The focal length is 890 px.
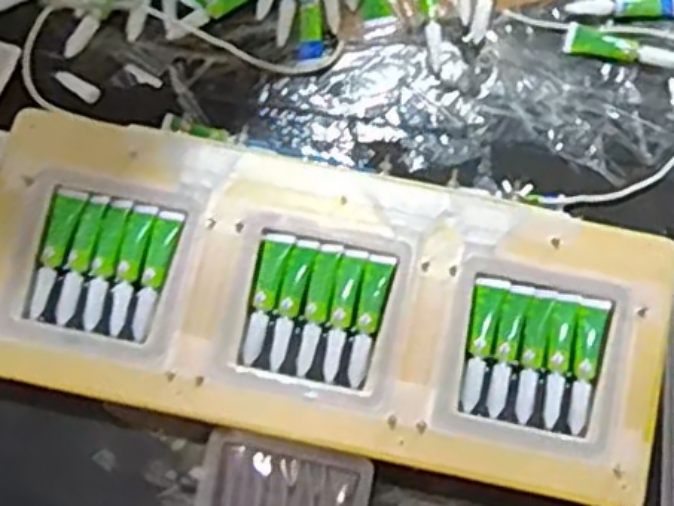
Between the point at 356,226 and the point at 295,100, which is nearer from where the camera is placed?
the point at 356,226

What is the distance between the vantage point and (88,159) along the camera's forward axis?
1.863 feet

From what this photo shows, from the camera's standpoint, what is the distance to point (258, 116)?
609mm

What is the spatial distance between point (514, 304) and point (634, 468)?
0.119 m

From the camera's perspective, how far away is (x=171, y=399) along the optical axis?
54.1 centimetres

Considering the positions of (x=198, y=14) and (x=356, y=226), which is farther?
(x=198, y=14)

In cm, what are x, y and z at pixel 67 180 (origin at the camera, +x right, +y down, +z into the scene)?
(-16.8, -4.5, 56.8)

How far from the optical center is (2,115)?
2.001 ft

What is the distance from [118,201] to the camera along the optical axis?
1.863ft

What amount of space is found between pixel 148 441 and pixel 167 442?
0.040 ft

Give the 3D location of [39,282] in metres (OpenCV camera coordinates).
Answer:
(-0.182, 0.018, 0.558)

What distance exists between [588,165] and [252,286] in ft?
0.782

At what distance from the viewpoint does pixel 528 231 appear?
0.548 meters

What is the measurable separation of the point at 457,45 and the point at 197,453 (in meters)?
0.321

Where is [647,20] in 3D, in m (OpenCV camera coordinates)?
(0.217, -0.162, 0.603)

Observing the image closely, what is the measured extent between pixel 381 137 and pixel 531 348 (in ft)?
0.589

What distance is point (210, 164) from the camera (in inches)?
22.47

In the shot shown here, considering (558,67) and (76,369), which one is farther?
(558,67)

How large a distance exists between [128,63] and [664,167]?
37.3 cm

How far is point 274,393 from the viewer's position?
0.536 m

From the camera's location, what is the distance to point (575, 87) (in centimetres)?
60.1
